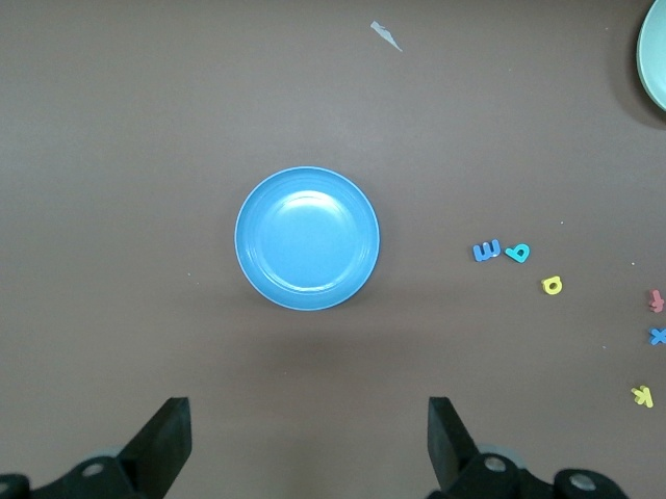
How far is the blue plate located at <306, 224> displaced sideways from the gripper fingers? Left: 3.2 cm.
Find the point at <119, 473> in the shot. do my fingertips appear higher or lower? Higher.
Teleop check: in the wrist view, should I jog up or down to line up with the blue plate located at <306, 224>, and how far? Up: 6.9 cm.
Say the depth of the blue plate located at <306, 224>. 56.3 cm.
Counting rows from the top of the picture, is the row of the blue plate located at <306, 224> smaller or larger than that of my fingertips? Smaller.
